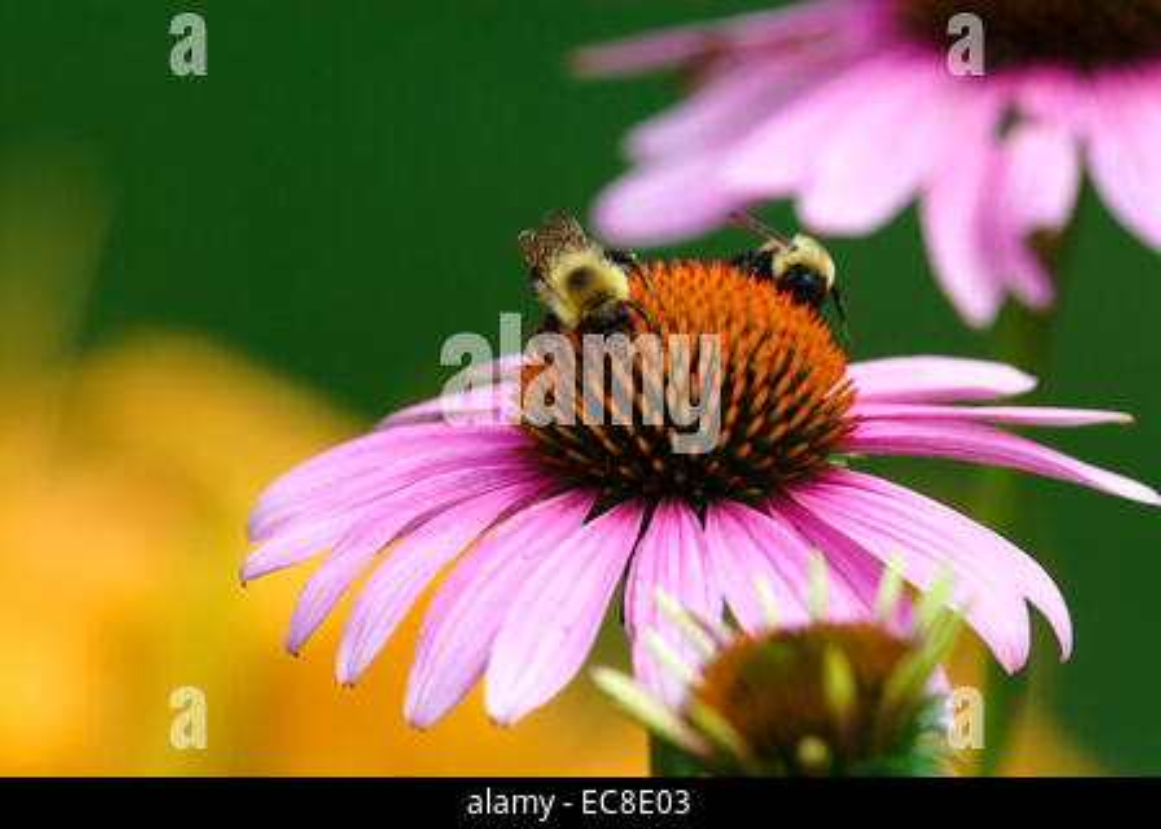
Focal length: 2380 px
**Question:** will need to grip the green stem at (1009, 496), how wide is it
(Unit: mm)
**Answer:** Close to 5 mm.

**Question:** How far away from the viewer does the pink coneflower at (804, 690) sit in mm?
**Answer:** About 180 mm from the camera.

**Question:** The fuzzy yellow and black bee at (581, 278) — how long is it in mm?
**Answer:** It's 16 mm long.

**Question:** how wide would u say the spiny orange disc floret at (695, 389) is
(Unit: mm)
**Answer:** The spiny orange disc floret at (695, 389): about 32 mm.

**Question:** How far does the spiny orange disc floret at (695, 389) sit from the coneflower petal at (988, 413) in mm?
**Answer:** Close to 30 mm.

